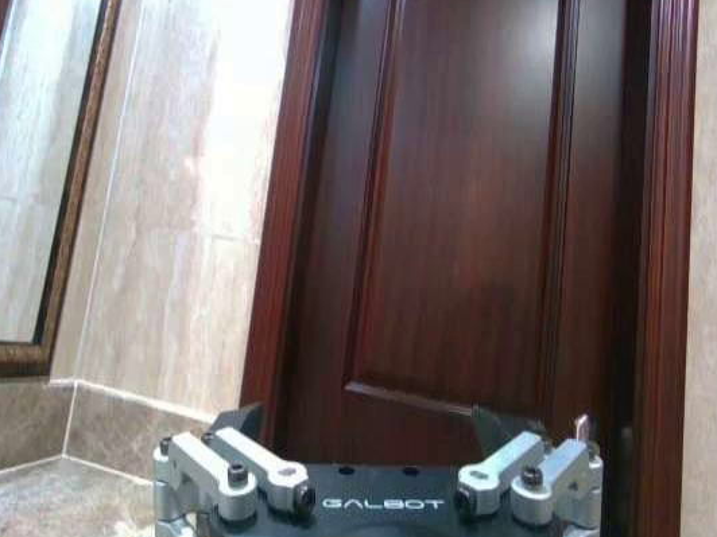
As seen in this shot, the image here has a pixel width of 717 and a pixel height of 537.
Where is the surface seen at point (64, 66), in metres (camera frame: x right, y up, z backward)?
(-0.714, 0.368, -1.042)

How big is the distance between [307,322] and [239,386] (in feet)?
0.60

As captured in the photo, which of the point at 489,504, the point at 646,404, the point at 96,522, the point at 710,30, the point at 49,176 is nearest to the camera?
the point at 489,504

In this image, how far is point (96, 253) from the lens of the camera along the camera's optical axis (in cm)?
98.1

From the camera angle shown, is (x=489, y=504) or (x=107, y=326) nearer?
(x=489, y=504)

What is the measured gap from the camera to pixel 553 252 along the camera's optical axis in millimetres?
947

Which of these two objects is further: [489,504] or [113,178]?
[113,178]

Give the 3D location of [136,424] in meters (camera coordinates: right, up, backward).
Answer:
(-0.462, -0.245, -0.899)

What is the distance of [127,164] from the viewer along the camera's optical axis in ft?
3.25

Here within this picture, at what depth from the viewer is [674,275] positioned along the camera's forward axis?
0.81 meters

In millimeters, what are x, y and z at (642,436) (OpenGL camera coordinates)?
(503, -224, -783)

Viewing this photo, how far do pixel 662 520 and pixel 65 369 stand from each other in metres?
1.18

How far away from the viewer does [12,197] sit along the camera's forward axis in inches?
40.15

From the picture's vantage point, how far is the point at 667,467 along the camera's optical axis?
2.507 ft

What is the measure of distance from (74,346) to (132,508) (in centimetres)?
35.5

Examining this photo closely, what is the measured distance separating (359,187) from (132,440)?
24.98 inches

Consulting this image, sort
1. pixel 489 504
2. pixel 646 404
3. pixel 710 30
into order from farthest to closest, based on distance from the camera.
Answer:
pixel 710 30, pixel 646 404, pixel 489 504

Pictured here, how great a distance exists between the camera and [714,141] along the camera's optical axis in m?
0.84

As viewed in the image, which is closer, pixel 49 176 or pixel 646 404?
pixel 646 404

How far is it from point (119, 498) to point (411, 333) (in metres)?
0.62

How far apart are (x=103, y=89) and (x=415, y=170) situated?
0.69m

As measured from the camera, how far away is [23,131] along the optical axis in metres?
1.04

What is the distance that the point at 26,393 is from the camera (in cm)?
79.3
